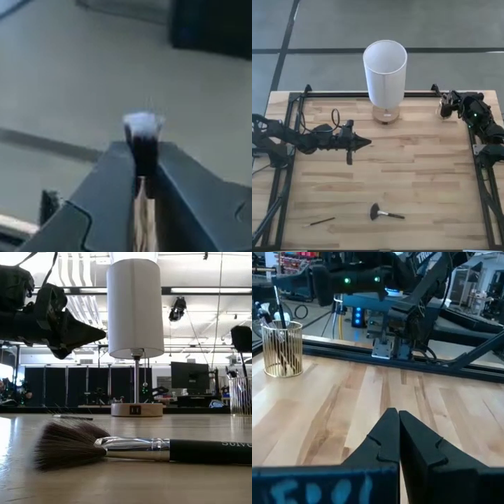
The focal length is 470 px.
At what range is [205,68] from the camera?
244.2 centimetres

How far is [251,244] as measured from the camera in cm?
6.4

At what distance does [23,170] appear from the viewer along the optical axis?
1.64 m

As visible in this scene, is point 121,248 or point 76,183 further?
point 76,183

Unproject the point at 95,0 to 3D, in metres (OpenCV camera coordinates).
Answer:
(-0.208, -0.845, 3.071)

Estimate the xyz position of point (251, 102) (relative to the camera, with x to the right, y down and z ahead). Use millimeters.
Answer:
(588, -115, 2218)

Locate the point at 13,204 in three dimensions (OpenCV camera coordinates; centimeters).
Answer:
(-36.4, 24.9, 151.4)

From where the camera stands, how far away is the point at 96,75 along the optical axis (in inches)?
87.98

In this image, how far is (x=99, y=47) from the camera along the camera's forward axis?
2.48m

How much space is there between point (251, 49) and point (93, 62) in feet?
2.87

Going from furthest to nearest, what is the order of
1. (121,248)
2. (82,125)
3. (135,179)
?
(82,125) → (135,179) → (121,248)

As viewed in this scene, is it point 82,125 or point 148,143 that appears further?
point 82,125

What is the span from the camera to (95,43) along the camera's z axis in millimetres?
2526

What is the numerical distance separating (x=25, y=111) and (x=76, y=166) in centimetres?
42.0

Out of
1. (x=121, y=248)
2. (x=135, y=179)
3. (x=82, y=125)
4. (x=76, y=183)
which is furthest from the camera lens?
(x=82, y=125)

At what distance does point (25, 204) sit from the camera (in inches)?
59.73

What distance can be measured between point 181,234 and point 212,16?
253.0 centimetres

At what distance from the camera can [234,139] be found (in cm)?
196.6

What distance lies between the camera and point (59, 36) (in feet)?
8.44

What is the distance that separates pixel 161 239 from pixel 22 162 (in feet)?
5.34

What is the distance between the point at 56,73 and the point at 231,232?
220.5cm

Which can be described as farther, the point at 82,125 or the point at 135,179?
the point at 82,125

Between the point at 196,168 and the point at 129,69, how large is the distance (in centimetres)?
222.7
